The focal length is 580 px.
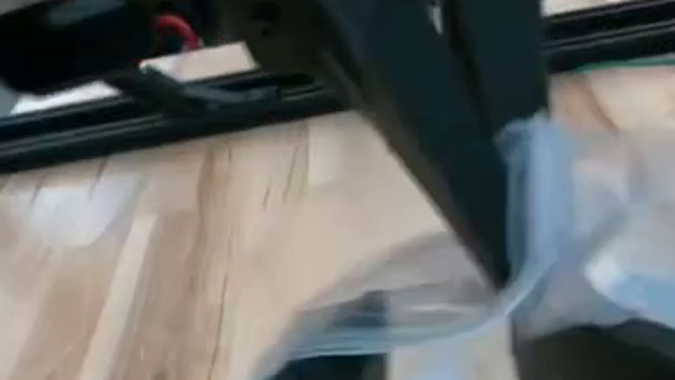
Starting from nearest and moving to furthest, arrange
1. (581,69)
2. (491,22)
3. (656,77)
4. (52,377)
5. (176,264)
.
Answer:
(491,22)
(52,377)
(176,264)
(656,77)
(581,69)

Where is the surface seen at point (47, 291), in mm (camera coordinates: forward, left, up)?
(395, 188, -67)

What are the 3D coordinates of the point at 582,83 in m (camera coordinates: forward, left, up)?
(0.458, -0.201, 0.087)

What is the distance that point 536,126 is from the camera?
2.85 inches

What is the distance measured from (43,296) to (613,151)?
1.287ft

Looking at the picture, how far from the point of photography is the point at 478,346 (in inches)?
11.32

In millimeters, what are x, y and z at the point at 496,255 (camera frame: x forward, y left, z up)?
(72, -20, -8)

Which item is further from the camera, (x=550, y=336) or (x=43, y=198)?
(x=43, y=198)

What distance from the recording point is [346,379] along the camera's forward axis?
0.068 m

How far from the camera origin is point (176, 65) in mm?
619

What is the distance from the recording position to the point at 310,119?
0.498 m

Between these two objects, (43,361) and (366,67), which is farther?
(43,361)

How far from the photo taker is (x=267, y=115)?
0.499m

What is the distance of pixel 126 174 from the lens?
488 millimetres

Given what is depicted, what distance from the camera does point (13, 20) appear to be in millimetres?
133

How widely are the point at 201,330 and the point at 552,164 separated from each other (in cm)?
29.9

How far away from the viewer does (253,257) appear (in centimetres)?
37.8

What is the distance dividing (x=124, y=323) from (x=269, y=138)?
19.2 cm

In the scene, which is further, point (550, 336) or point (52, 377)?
point (52, 377)

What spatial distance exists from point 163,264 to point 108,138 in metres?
0.171

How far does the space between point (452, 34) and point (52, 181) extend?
1.611 ft

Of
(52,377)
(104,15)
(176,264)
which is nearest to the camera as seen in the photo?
(104,15)

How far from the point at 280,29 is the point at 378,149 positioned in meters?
0.327
